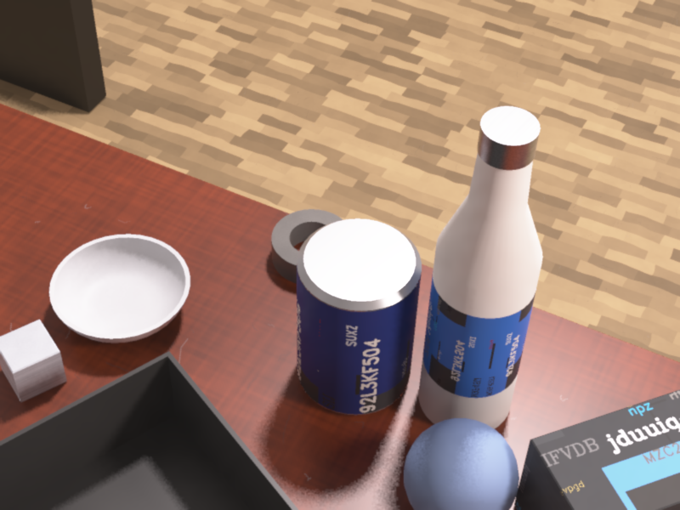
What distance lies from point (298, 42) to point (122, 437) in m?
1.491

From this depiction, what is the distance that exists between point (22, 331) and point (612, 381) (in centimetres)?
38.4

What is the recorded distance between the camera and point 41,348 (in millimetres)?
749

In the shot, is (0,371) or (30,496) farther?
(0,371)

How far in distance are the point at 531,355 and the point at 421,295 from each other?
0.290 feet

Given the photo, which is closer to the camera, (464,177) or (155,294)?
(155,294)

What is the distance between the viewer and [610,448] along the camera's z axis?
66.2cm

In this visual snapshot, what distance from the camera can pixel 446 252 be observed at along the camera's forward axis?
2.154ft

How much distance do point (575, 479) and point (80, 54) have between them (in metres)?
1.436

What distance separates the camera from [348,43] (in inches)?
84.17

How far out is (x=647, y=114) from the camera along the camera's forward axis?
79.64 inches

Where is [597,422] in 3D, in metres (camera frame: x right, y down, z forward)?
(0.146, 0.095, 0.673)

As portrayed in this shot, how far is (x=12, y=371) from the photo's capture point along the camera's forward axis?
0.737 metres

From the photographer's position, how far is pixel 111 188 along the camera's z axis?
35.24 inches

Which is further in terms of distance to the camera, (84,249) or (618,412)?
(84,249)

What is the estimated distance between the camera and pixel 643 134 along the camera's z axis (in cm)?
198.7

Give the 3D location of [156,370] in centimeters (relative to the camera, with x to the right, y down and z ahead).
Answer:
(-10.9, 6.9, 71.0)
